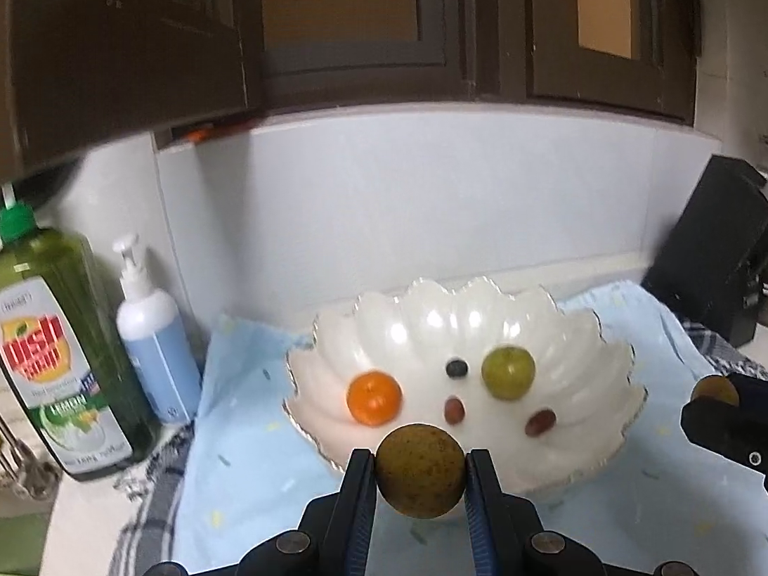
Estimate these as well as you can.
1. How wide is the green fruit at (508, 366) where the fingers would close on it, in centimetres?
4.7
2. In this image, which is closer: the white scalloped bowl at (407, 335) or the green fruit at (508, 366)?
green fruit
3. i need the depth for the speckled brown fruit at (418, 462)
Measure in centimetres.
11.3
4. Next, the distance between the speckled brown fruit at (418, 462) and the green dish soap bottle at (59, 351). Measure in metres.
0.305
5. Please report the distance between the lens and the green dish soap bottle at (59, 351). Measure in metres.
0.245
